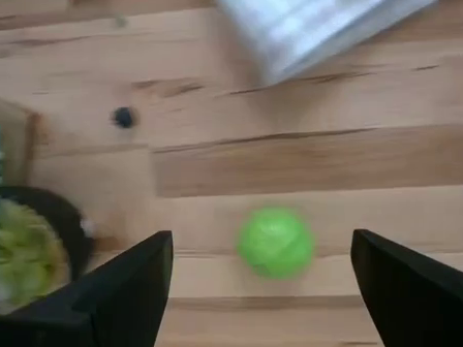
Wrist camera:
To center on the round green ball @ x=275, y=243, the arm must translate right.
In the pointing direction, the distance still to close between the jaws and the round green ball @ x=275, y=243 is 10.0 centimetres.
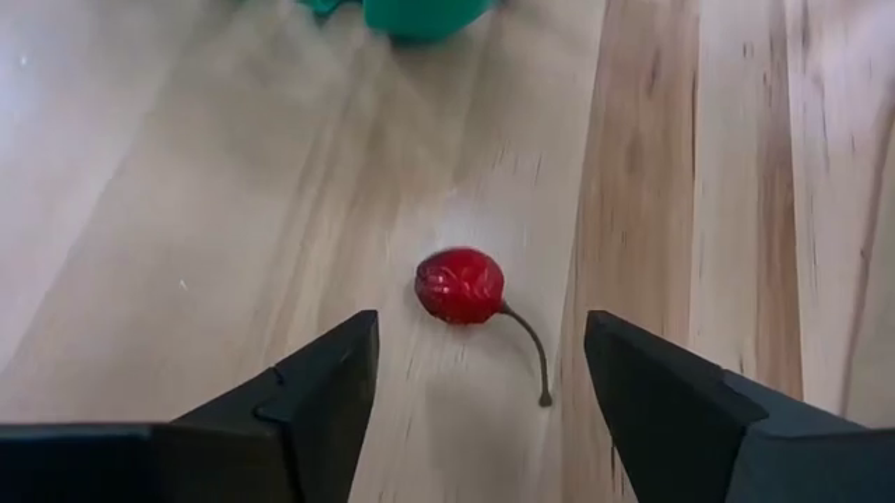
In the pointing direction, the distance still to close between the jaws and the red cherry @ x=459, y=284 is 1.2 centimetres.
